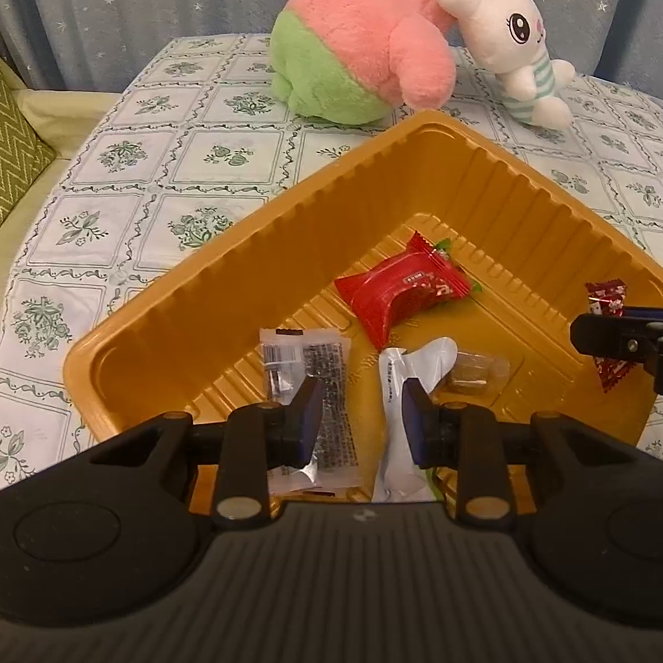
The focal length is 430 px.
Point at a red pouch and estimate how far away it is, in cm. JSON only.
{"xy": [418, 279], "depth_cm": 23.1}
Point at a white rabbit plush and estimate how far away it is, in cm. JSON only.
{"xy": [496, 15], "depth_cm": 30.1}
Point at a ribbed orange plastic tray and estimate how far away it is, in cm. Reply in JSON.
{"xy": [181, 345], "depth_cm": 19.3}
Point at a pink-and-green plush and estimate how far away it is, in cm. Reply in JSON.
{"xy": [357, 40], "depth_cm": 28.5}
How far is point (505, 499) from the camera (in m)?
0.061
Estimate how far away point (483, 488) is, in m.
0.065
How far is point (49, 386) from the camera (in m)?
0.200
